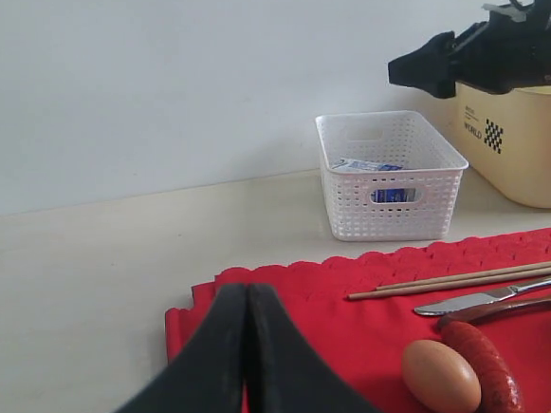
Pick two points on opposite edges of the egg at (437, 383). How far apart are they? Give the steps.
True size: about 4.2 cm
Opposite edges: (424, 404), (458, 353)
Size in pixels = sqrt((458 - 424)^2 + (404 - 353)^2) = 61 px
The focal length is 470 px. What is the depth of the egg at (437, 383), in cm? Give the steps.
Distance = focal length * true size / size in pixels = 470 * 4.2 / 61 = 32.4 cm
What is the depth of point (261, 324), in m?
0.093
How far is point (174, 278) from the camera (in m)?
0.512
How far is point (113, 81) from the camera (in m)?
0.635
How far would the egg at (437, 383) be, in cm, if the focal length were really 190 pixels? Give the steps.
Distance = focal length * true size / size in pixels = 190 * 4.2 / 61 = 13.1 cm
